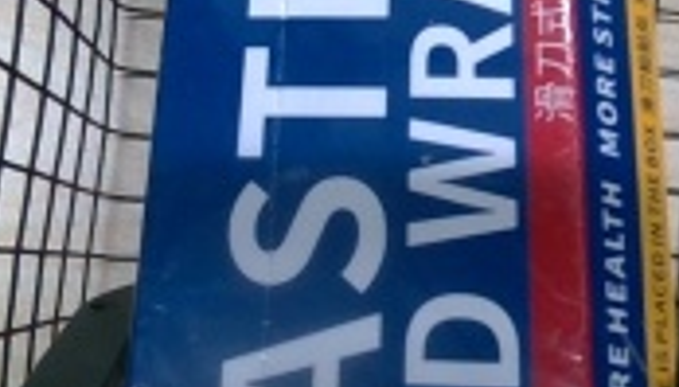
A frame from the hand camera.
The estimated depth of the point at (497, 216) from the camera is 70 millimetres.
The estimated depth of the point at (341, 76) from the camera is 74 millimetres.
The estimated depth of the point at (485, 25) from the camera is 76 millimetres.
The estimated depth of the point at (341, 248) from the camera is 69 millimetres.
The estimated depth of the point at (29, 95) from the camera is 181 millimetres.
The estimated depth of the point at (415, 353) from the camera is 66 millimetres.
